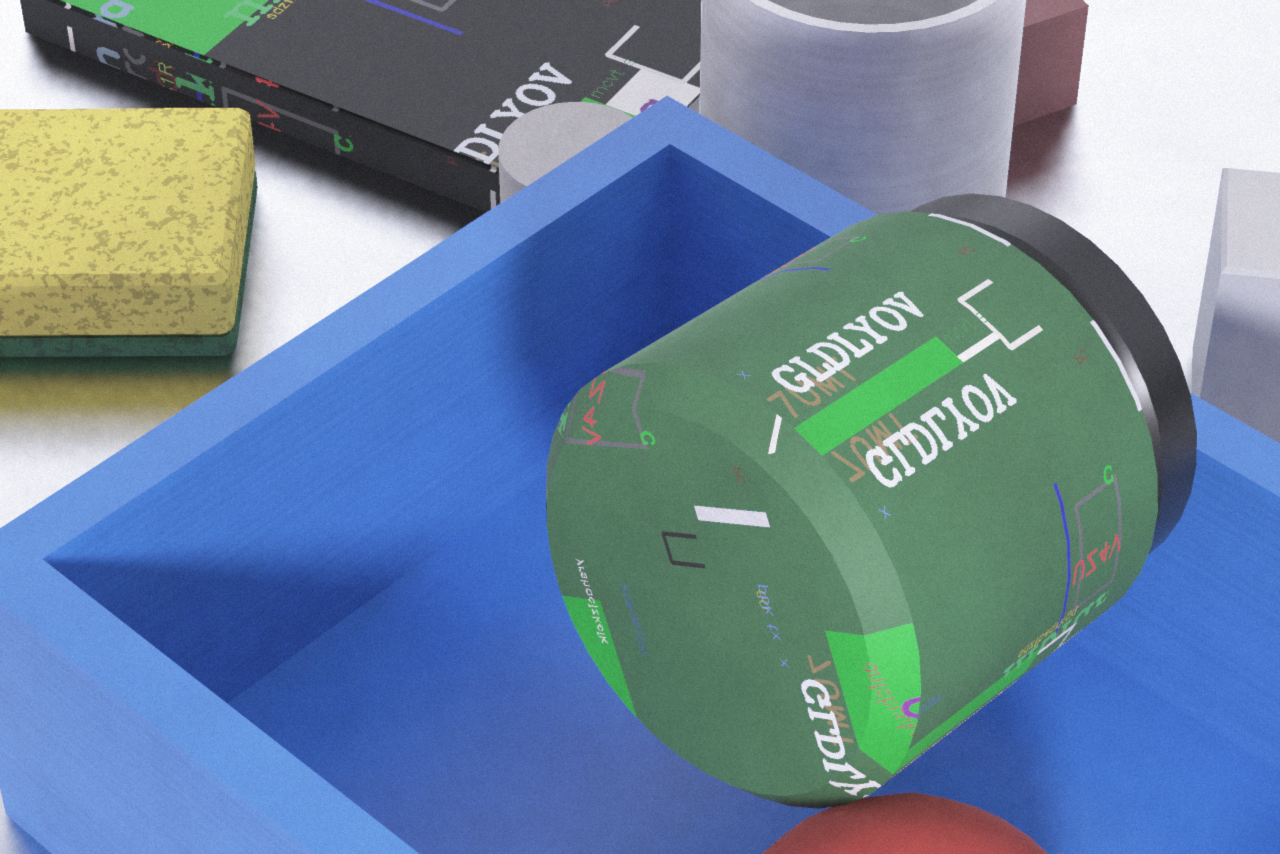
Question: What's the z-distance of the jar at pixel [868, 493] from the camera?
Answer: 512 mm

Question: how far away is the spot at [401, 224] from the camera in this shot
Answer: 769 mm

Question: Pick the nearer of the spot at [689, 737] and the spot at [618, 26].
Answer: the spot at [689, 737]

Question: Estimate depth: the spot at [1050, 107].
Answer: 800 mm

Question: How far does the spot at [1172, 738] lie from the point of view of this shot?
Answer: 641 mm

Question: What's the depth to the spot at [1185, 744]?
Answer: 639 mm

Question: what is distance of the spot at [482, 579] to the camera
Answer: 674 mm

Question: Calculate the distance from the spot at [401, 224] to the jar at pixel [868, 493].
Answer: 282 mm

